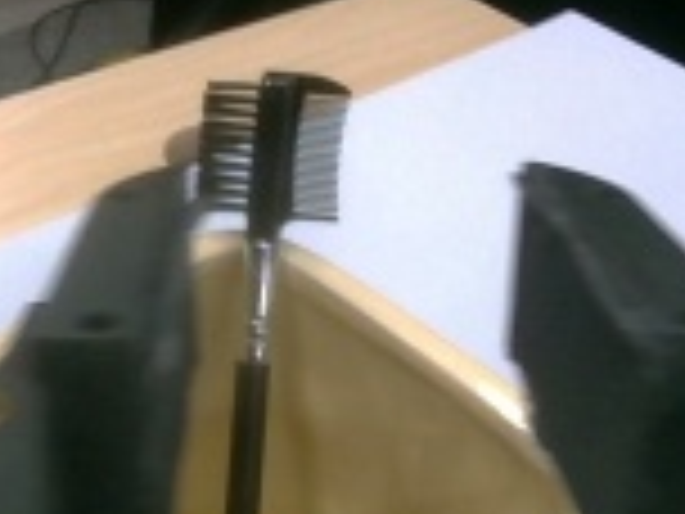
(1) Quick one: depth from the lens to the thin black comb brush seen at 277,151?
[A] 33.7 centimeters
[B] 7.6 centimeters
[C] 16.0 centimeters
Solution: [C]
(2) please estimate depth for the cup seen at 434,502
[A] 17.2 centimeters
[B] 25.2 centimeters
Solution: [A]
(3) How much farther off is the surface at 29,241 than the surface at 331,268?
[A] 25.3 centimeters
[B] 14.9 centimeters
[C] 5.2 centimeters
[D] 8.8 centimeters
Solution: [B]
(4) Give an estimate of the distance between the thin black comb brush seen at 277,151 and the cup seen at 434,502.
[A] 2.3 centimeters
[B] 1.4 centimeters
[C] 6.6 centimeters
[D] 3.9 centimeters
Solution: [C]
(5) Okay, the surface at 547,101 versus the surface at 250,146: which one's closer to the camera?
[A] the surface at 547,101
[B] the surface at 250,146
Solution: [B]
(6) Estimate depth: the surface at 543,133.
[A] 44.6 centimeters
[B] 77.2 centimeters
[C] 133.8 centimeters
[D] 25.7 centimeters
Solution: [A]
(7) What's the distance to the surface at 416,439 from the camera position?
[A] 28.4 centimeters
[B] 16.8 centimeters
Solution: [B]
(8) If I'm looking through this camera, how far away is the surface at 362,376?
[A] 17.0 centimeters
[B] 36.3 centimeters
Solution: [A]
